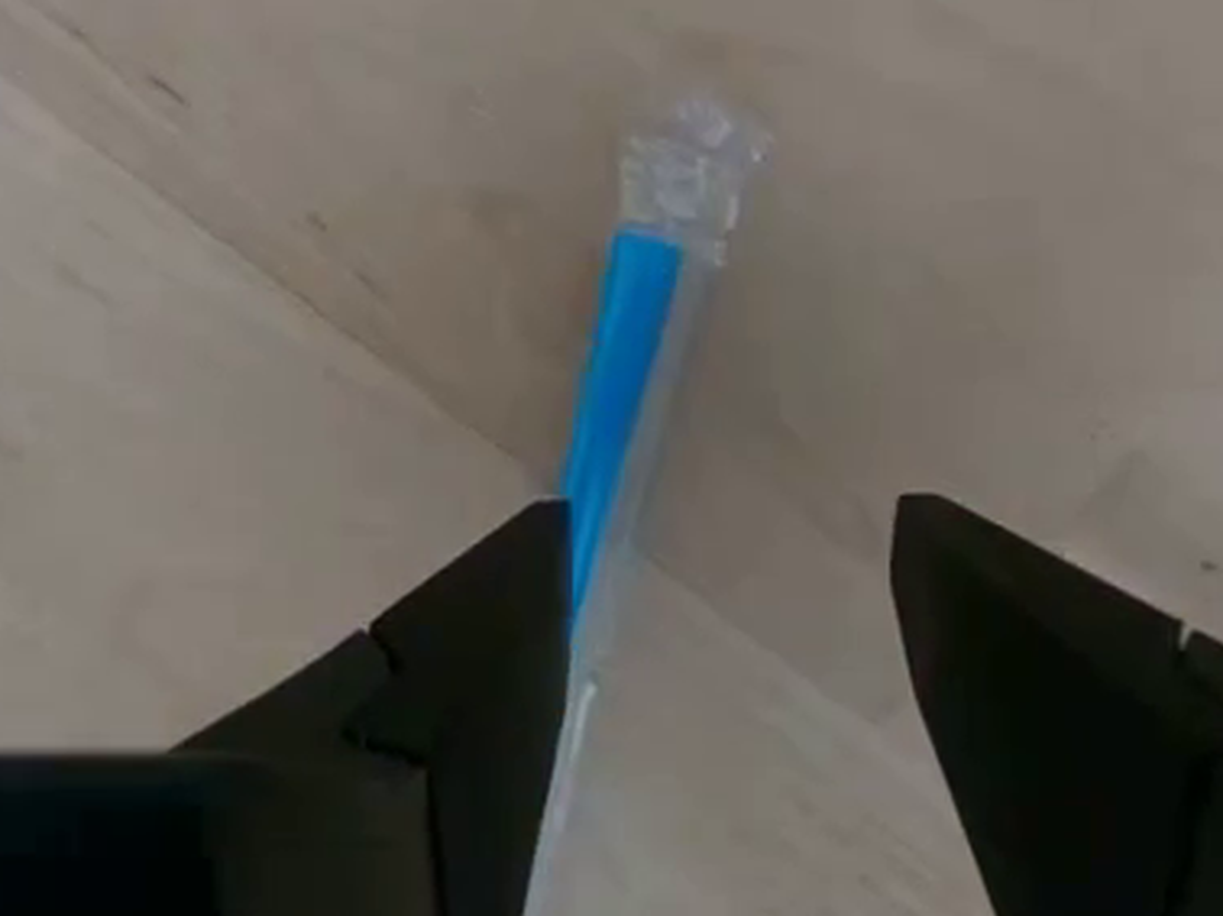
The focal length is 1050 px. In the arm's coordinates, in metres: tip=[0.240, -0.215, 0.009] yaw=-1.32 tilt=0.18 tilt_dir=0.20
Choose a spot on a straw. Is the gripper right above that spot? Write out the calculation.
Straw: pixel (626, 370)
Where the gripper would land: (718, 505)
Error right in the image ≈ -0.010 m
Error up in the image ≈ 0.016 m
Image right, in the arm's axes = (cos(yaw), sin(yaw)) = (cos(-1.32), sin(-1.32)) = (0.248, -0.969)
Image up, in the arm's axes = (-sin(yaw), cos(yaw)) = (0.969, 0.248)
Move = error right × image right + error up × image up = -0.010 × (0.248, -0.969) + 0.016 × (0.969, 0.248) = (0.013, 0.014) m
Target = tip + move = (0.240, -0.215) + (0.013, 0.014) = (0.253, -0.201) m
Length of the move = √(0.013² + 0.014²) = 0.019 m
Lined up (within 0.02 m)? 0.019 < 0.02, so yes
